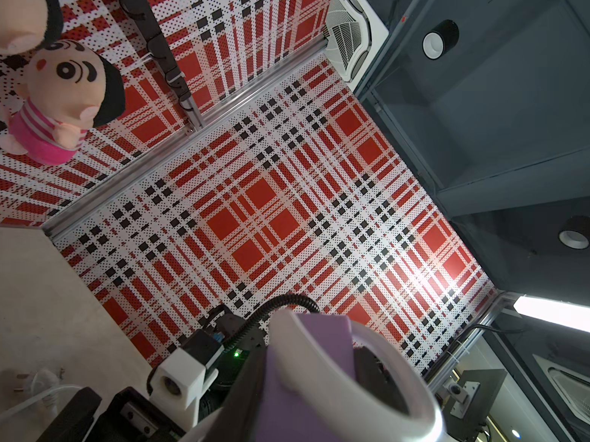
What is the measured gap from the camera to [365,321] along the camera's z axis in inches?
31.95

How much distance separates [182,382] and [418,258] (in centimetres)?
82.6

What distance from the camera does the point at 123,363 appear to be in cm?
58.4

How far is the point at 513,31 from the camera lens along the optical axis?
1977 mm

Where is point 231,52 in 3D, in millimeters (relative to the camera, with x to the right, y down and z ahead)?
(-153, -383, 623)

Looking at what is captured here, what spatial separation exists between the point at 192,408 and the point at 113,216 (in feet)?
2.296

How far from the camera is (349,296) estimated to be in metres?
0.811

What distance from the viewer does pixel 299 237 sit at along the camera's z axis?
0.806 meters

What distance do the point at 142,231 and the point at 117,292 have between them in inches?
6.60

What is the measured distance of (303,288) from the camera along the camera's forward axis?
795 mm

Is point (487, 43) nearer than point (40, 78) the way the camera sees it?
No

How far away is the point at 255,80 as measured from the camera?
789 mm

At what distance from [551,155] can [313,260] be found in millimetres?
2328

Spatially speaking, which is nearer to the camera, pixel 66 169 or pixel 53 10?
pixel 53 10

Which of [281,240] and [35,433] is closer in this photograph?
[35,433]

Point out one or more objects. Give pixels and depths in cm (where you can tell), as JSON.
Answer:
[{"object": "cord", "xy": [293, 300]}, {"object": "power strip", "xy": [161, 61], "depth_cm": 46.6}, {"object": "plug", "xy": [36, 380], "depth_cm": 41.6}]

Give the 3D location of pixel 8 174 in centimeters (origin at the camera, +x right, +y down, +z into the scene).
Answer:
(-55.5, -8.4, 52.6)

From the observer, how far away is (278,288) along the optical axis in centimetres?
78.7
